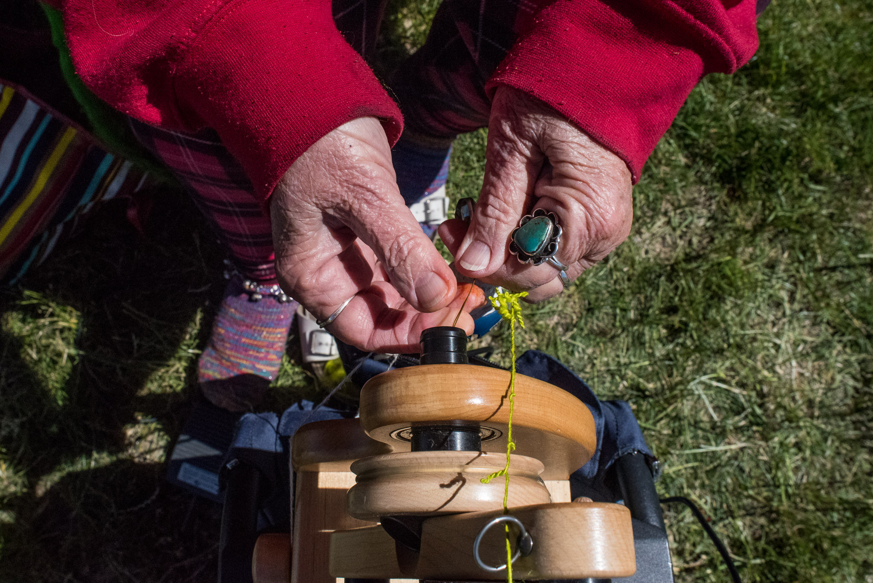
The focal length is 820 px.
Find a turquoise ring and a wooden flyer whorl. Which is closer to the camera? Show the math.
Turquoise ring: at (536, 238), depth ~ 47.3 cm
Wooden flyer whorl: at (484, 409), depth ~ 38.2 cm
Comparison: 38.2 < 47.3
Closer: wooden flyer whorl
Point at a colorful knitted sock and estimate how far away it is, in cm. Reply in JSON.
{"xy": [244, 348], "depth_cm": 76.0}
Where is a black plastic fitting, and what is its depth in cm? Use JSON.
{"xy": [445, 438], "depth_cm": 40.9}
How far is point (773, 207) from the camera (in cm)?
86.7
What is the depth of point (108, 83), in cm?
44.9
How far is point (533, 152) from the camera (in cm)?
49.0
